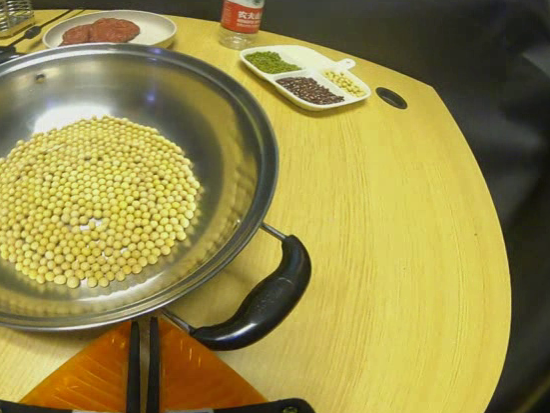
Estimate the true distance between the surface at (319, 217) and the surface at (376, 53). [centimeters] About 44.7 centimetres
Tell me the distance from the viewpoint to the surface at (192, 137). [centimeters] About 23.0 centimetres
From this vantage point, how far off is the surface at (99, 230)? [centimeters] About 18.4 centimetres
ok so the surface at (319, 217) and the surface at (216, 280), which one is further away from the camera in this shot The surface at (319, 217)
Quick one: depth of the surface at (376, 53)? [centimeters] About 52.8 centimetres
Under 40 centimetres from the camera, the surface at (350, 22)? No
